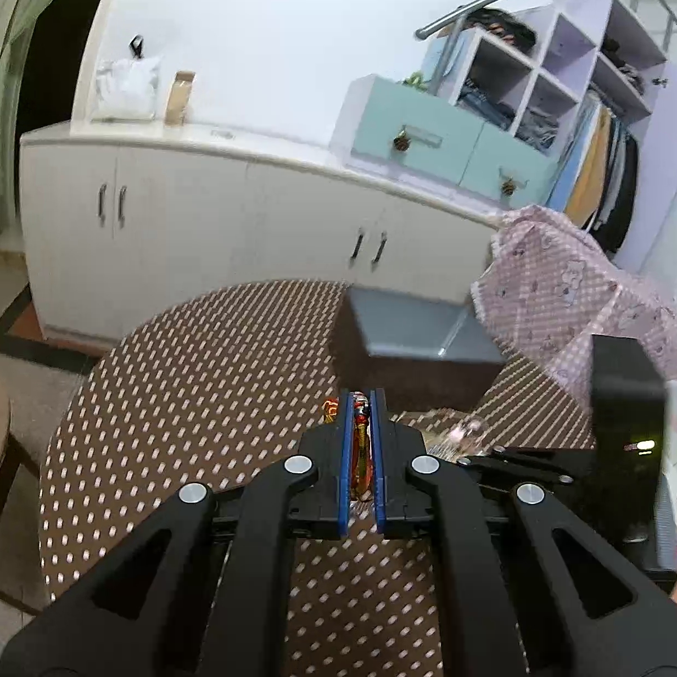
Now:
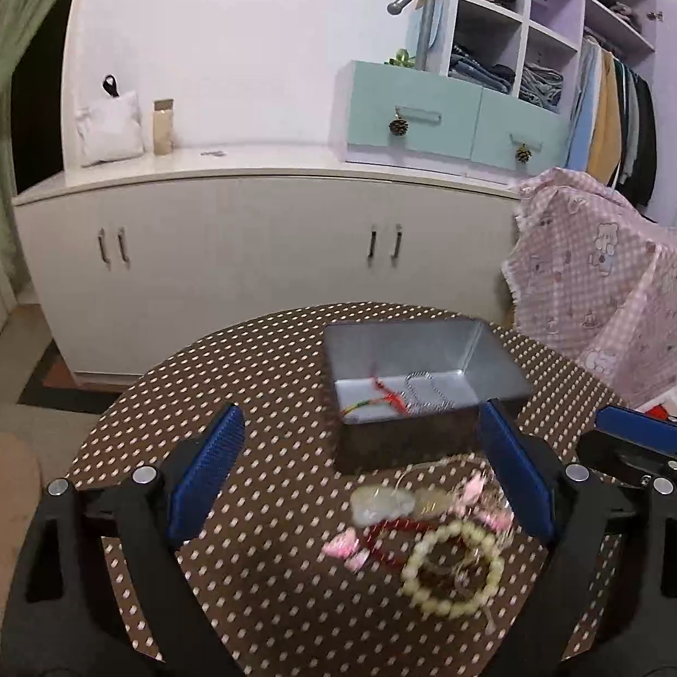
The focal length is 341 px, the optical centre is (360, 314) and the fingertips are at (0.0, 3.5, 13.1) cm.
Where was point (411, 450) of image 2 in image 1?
[406, 400]
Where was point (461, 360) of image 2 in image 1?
[444, 342]
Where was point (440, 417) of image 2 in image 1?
[437, 370]
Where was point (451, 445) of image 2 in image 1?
[437, 403]
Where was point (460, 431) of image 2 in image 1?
[443, 395]
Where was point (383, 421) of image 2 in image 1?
[398, 361]
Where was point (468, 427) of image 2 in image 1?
[450, 392]
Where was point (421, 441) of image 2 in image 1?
[414, 395]
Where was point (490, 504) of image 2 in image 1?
[468, 450]
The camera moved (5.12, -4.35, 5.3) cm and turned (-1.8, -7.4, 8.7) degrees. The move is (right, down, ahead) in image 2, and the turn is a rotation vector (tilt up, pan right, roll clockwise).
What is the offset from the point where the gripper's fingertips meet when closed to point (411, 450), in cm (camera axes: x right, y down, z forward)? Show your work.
In image 1: (406, 400)
Lens distortion: too large to triangulate
Depth by eye ≈ 22.0 cm
Right of the camera ≈ 3.5 cm
Down from the camera ≈ 9.4 cm
From the fingertips = (right, down, depth) - fingertips = (3.5, 9.4, 22.0) - (0.0, 3.5, 13.1) = (3.5, 5.9, 8.9) cm
Would the fingertips close on that exact spot? no
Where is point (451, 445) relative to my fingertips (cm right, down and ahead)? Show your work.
In image 1: (437, 403)
Lens distortion: too large to triangulate
Depth by eye ≈ 22.8 cm
Right of the camera ≈ 6.6 cm
Down from the camera ≈ 9.5 cm
From the fingertips = (right, down, depth) - fingertips = (6.6, 9.5, 22.8) - (0.0, 3.5, 13.1) = (6.6, 6.0, 9.7) cm
Would the fingertips close on that exact spot? no
